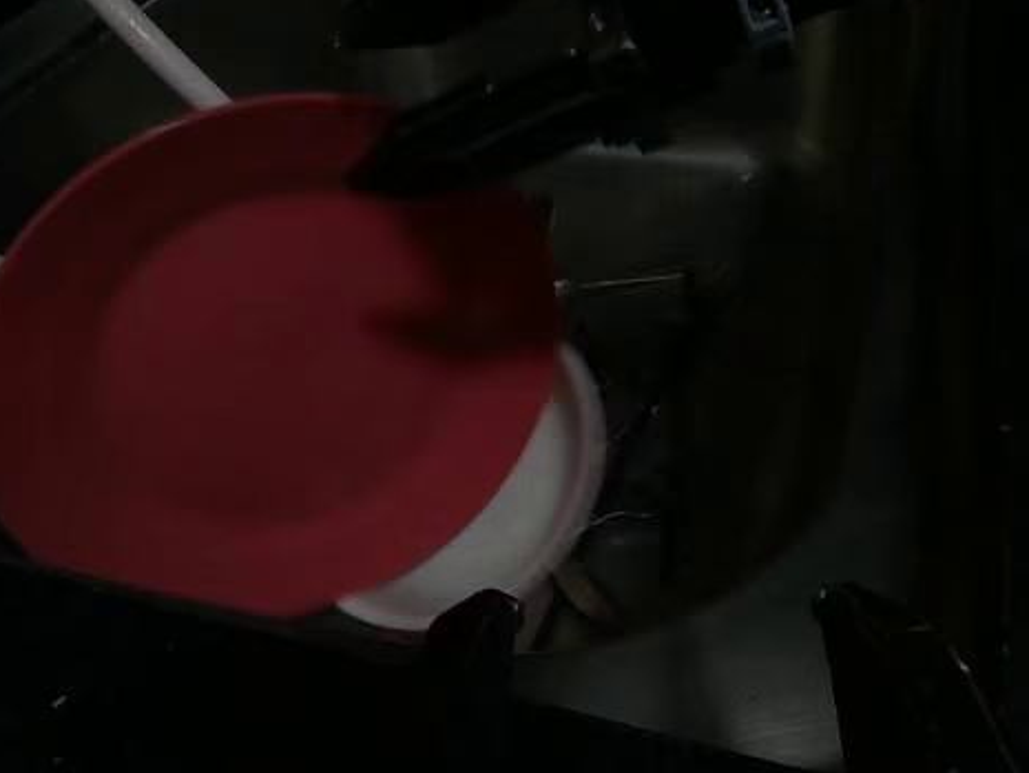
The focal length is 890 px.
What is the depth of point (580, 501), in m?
0.344
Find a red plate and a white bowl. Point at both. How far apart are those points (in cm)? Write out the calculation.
Red plate: pixel (251, 377), depth: about 31.5 cm
White bowl: pixel (532, 521), depth: about 35.0 cm
Difference across the image: about 11.2 cm
Depth difference = 35.0 - 31.5 = 3.5 cm
Distance = sqrt(difference across the image^2 + depth difference^2) = sqrt(11.2^2 + 3.5^2) = 11.7 cm
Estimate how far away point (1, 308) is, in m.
0.254
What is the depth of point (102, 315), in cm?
28.5
